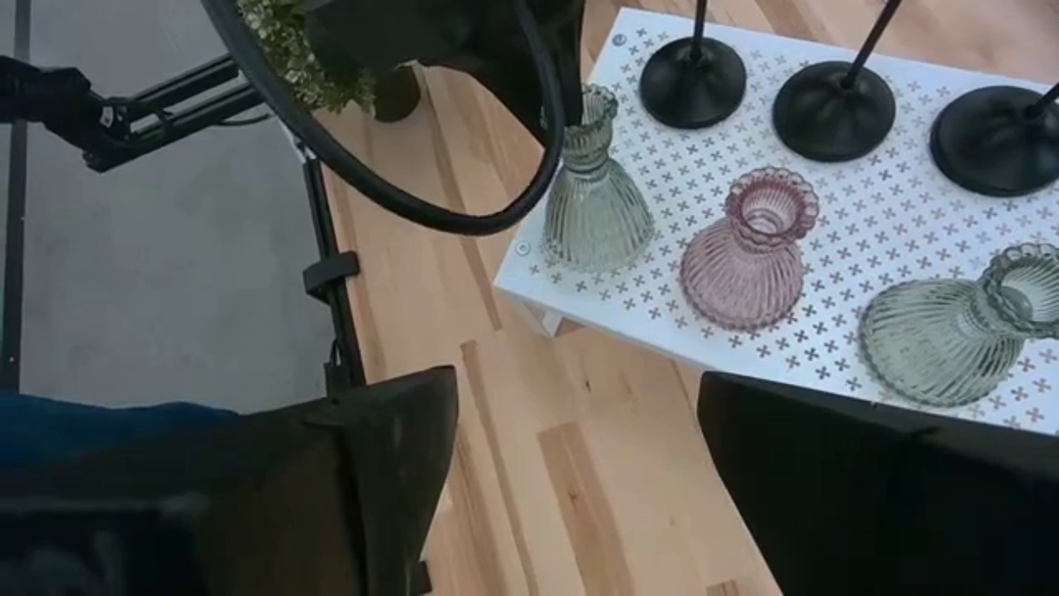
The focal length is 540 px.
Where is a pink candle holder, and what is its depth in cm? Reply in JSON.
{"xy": [740, 265], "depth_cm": 27.8}
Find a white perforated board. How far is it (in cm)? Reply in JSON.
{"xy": [905, 229], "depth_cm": 30.8}
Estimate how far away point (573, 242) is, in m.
0.314
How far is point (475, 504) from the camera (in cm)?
46.2
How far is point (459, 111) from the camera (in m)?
0.589
